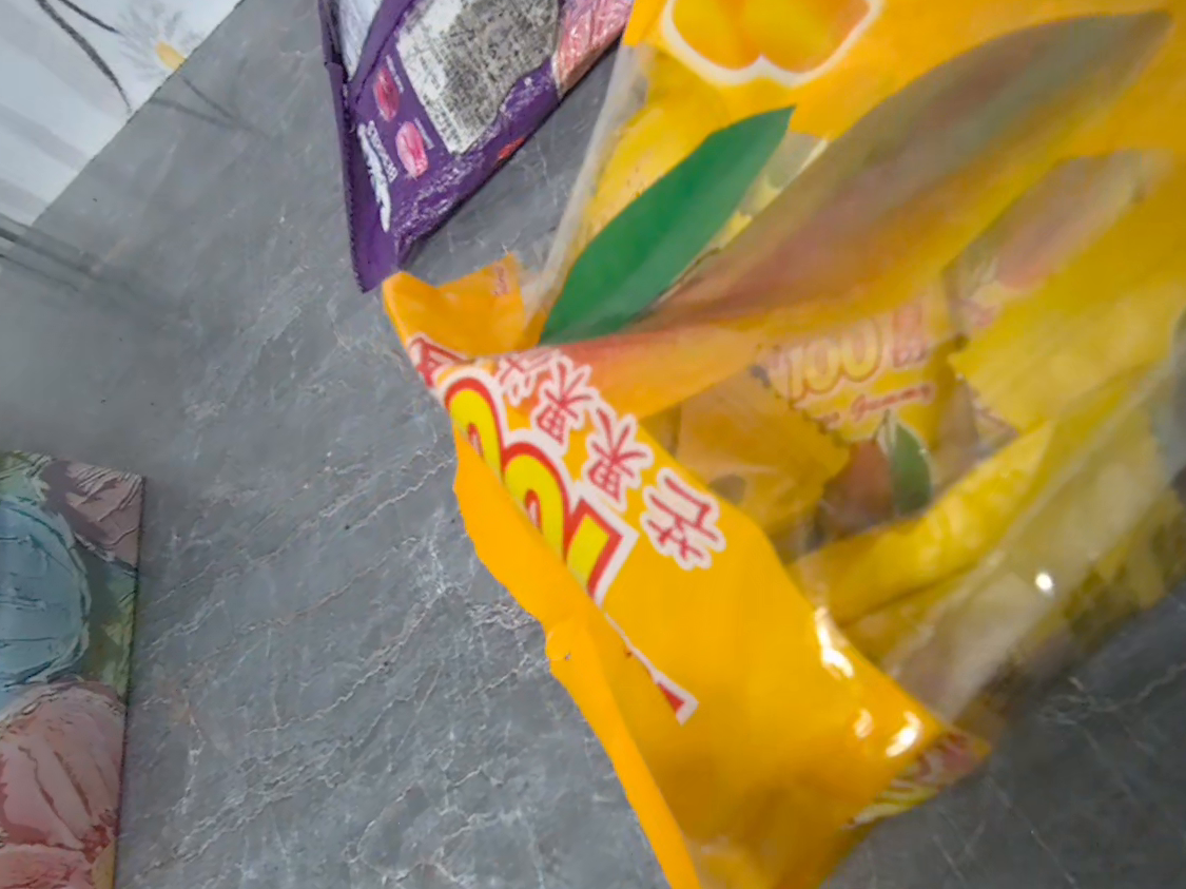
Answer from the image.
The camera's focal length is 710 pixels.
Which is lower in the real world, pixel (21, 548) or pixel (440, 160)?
pixel (440, 160)
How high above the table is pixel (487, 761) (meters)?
0.000
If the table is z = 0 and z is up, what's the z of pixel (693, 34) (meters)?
0.049
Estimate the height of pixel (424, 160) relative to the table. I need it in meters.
0.017
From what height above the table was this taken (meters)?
0.142
